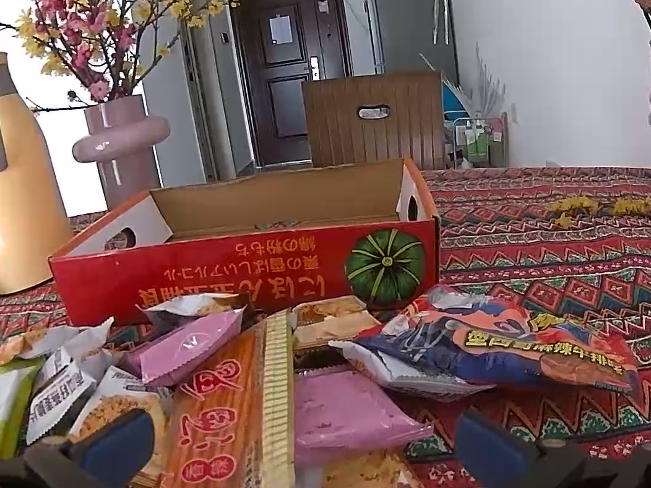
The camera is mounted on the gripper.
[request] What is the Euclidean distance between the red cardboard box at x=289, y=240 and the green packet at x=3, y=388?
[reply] Roughly 0.224m in a straight line.
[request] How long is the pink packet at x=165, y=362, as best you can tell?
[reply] About 0.066m.
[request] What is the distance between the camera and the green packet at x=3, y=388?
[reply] I'd say 0.252m.
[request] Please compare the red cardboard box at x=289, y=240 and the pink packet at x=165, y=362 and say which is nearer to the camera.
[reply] The nearer one is the pink packet.
